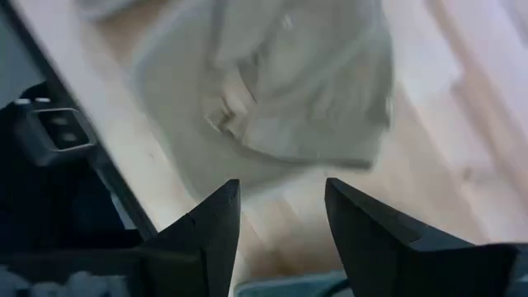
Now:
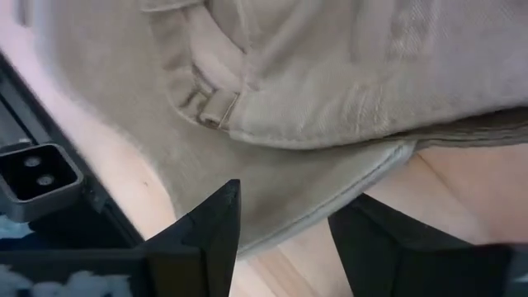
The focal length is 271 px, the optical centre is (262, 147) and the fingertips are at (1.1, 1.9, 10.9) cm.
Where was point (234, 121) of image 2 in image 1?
[245, 137]
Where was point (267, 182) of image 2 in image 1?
[256, 170]
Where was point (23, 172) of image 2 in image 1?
[53, 127]
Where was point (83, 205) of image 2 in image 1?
[83, 162]
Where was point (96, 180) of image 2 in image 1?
[101, 147]
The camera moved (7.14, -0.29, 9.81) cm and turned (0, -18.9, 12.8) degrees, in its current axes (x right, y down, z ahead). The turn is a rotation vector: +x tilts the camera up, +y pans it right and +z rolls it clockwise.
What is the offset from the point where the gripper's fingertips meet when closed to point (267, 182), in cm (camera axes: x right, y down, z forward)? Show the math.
Same point in image 1: (256, 170)
Lens distortion: small
Corrected for the turn = (256, 170) rotated by (0, 18.9, -12.8) degrees = (353, 162)
Disparity in x = 353 - 267 = 86 px
Pixels from centre = 353 - 262 = 91 px
Depth = (focal length * move right - pixels from centre * move ahead) / disparity = (271 * 7.14 - 91 * 9.81) / 86 = (1934.94 - 892.71) / 86 = 1042.23 / 86 = 12.1 cm
Right of the camera = (x - centre x) * depth / focal length = (267 - 262) * 12.1 / 271 = 0.2 cm
Down from the camera = (y - centre y) * depth / focal length = (182 - 147) * 12.1 / 271 = 1.6 cm
From the fingertips = (right, down, depth) - fingertips = (0.2, 1.6, 12.1) - (1.1, 1.9, 10.9) = (-0.9, -0.3, 1.2) cm
Would the fingertips close on that exact spot? maybe
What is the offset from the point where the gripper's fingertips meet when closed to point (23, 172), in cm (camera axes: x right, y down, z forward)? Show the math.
Same point in image 1: (53, 127)
Lens distortion: small
Corrected for the turn = (53, 127) rotated by (0, 18.9, -12.8) degrees = (170, 160)
Disparity in x = 170 - 23 = 147 px
Pixels from centre = 170 - 262 = -92 px
Depth = (focal length * move right - pixels from centre * move ahead) / disparity = (271 * 7.14 - (-92) * 9.81) / 147 = (1934.94 - (-902.52)) / 147 = 2837.46 / 147 = 19.3 cm
Right of the camera ~ -17.3 cm
Down from the camera ~ 1.9 cm
From the fingertips = (right, down, depth) - fingertips = (-17.3, 1.9, 19.3) - (1.1, 1.9, 10.9) = (-18.4, 0.0, 8.4) cm
Would the fingertips close on that exact spot? no
